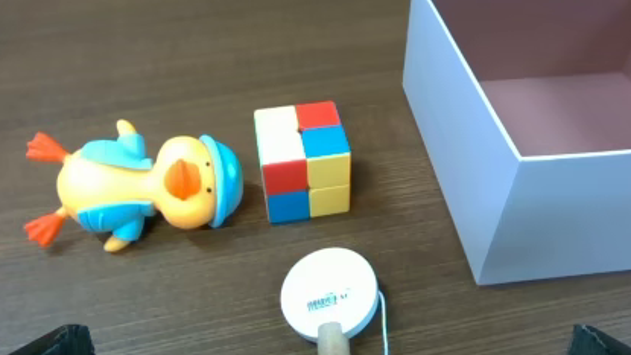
<question>If a robot that mixes up left and right were told to grab the one on the left in this view, which of the wooden stick at (x=330, y=303) or the yellow duck toy at (x=133, y=186) would it grab?
A) the yellow duck toy
B) the wooden stick</question>
<answer>B</answer>
<question>Would the NumPy slice img[:, :img.shape[1] // 2] include the yellow duck toy at (x=133, y=186)?
A) yes
B) no</question>
<answer>A</answer>
